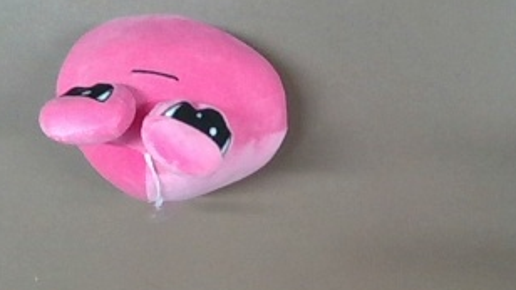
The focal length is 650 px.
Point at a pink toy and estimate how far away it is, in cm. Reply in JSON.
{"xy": [175, 108], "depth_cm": 40.7}
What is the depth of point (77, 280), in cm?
63.2
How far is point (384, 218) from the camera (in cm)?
59.4
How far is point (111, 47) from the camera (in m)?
0.454
